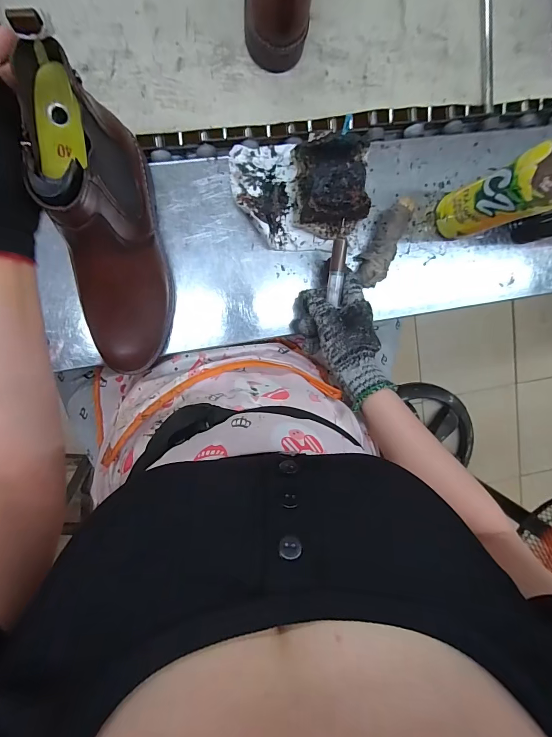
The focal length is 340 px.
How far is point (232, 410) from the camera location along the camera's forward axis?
0.327 m

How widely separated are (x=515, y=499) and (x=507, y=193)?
142.1 centimetres

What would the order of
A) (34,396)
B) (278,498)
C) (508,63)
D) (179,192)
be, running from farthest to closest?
1. (508,63)
2. (179,192)
3. (34,396)
4. (278,498)

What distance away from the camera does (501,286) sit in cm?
49.8

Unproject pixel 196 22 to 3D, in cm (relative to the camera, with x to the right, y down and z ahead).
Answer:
(-9.7, -42.3, 41.9)

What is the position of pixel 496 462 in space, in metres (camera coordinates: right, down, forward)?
(0.887, 0.380, 1.382)

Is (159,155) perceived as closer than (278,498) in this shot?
No

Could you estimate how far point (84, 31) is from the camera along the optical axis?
40.5cm

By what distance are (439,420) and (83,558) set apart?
4.260 feet

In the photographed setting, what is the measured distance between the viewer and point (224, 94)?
43.6 centimetres

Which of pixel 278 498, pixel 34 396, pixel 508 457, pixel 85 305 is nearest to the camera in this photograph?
pixel 278 498

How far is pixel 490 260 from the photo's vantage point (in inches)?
18.93

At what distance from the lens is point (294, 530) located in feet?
0.557

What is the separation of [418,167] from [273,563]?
499 millimetres

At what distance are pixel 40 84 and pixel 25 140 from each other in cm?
4.6

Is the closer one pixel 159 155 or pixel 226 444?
pixel 226 444

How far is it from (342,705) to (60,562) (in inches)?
5.96

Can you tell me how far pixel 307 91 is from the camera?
450mm

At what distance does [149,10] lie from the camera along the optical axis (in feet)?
1.346

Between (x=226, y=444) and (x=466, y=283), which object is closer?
(x=226, y=444)

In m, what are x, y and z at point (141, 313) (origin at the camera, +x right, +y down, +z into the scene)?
(-0.151, -0.062, 0.386)

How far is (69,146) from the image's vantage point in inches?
10.85

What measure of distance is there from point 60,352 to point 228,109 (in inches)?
14.85
